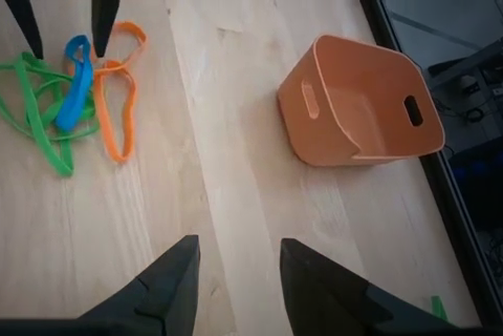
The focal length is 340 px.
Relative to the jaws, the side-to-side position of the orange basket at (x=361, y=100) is 6in right.
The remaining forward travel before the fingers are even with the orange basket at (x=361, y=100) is 11in.
